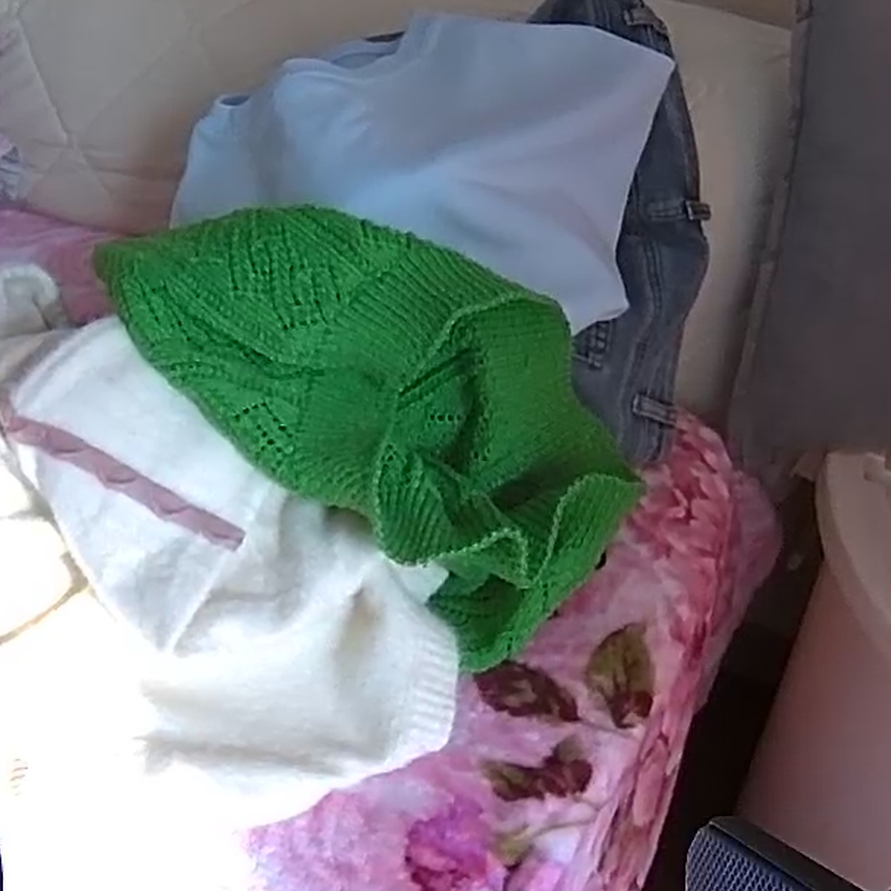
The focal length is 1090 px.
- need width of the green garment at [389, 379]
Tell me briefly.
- Somewhere near 16.4 cm.
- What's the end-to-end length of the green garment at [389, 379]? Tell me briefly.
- Estimated 29.6 cm.
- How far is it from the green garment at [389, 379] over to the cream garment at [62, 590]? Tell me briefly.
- Looks like 22.2 cm.
